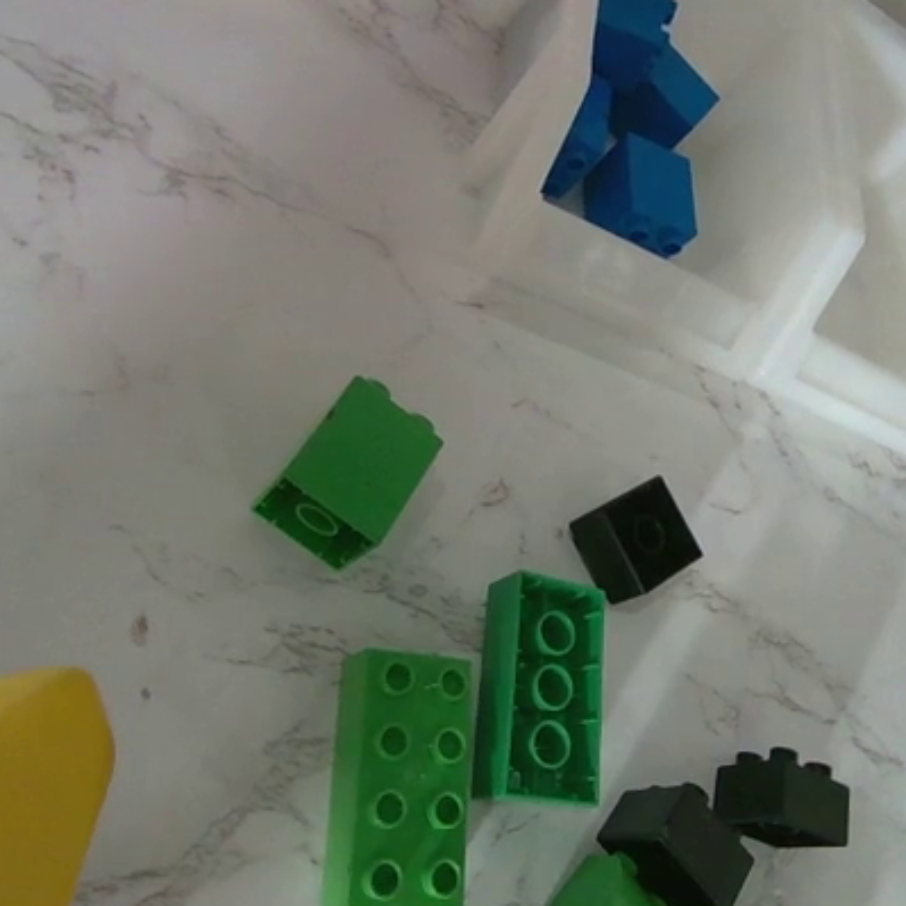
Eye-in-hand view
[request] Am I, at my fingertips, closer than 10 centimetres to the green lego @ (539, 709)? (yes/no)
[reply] No.
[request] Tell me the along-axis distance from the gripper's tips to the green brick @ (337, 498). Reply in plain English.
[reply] About 12.6 centimetres.
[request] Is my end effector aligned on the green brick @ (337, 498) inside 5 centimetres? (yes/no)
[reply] No.
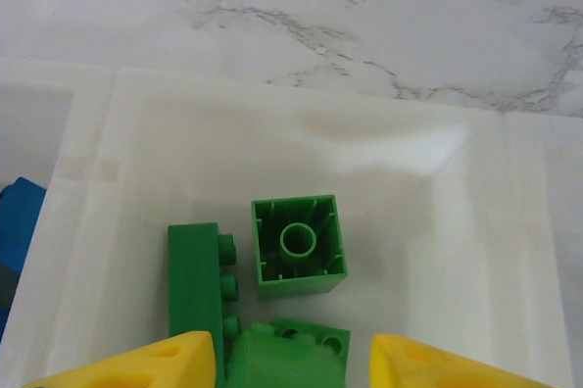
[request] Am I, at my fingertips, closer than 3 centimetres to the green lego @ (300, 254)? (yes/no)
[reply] No.
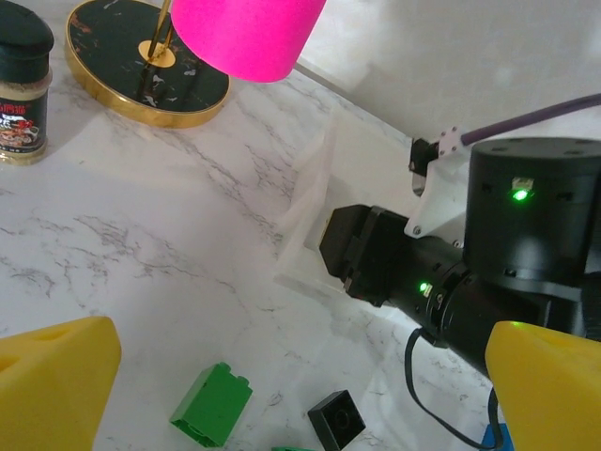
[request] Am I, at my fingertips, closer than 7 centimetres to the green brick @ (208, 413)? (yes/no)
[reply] No.
